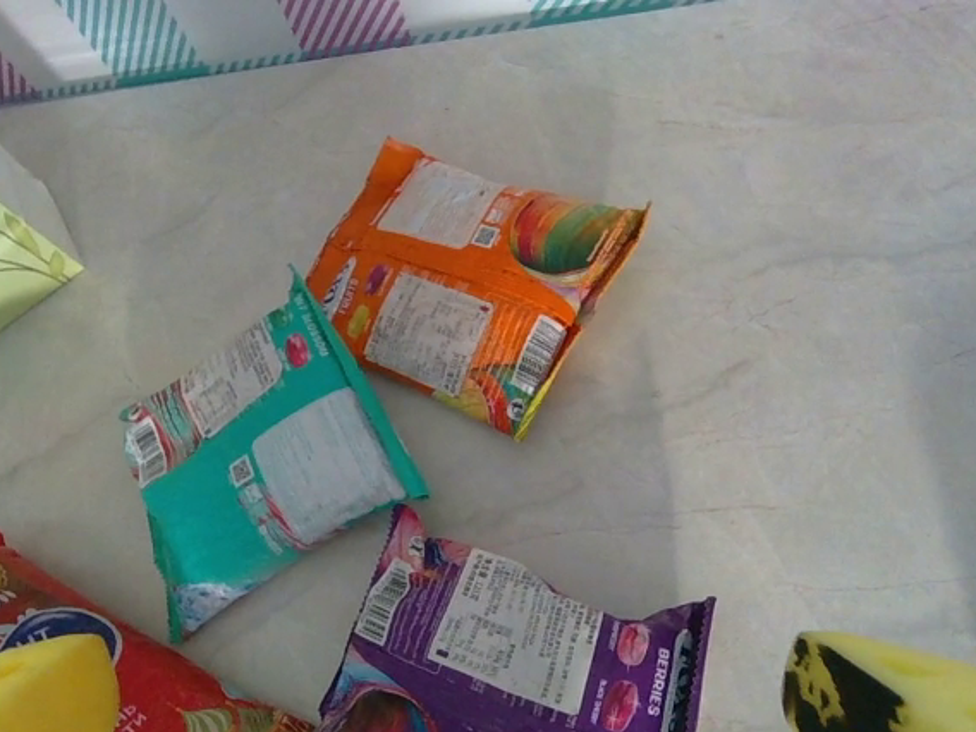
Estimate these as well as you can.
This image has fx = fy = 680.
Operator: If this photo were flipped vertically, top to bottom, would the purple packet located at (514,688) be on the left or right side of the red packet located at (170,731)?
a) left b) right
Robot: b)
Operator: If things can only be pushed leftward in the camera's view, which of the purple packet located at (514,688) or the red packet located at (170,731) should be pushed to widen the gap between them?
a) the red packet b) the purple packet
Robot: a)
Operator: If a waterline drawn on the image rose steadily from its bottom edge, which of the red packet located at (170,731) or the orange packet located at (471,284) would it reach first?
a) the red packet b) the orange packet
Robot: a)
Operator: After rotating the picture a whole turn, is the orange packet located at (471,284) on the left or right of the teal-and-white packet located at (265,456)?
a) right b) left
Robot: a)
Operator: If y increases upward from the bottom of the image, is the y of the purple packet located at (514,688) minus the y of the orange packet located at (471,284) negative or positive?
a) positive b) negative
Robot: b)
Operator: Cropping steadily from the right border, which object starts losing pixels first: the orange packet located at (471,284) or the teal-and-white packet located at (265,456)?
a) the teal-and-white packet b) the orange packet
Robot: b)
